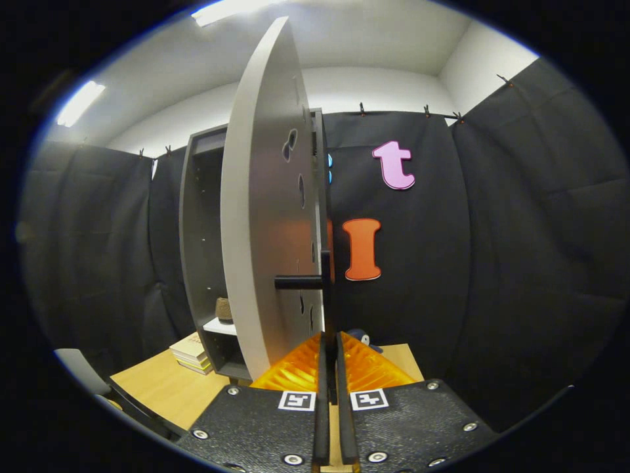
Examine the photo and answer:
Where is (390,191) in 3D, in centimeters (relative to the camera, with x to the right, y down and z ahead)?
(31.6, -22.0, 84.8)

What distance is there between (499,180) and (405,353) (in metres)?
0.871

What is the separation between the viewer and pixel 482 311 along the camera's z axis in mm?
667

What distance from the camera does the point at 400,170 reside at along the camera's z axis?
2.755 feet

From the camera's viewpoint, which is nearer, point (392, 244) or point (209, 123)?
point (392, 244)

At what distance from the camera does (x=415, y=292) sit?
2.646ft

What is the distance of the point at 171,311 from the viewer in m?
0.900

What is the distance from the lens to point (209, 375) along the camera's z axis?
52.6 centimetres

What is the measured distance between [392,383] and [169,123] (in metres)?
1.960

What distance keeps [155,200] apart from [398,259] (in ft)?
4.311

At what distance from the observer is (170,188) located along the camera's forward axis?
37.67 inches

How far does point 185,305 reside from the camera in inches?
35.43

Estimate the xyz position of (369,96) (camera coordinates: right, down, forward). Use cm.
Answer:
(31.5, -98.3, 101.4)

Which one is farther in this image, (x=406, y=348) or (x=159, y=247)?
(x=159, y=247)

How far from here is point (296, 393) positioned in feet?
0.204

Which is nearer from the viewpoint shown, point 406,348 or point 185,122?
point 406,348

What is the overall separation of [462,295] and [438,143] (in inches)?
31.44

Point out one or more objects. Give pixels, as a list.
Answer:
- wooden table (163, 387)
- grey shoe cabinet (199, 230)
- black bar handle (299, 282)
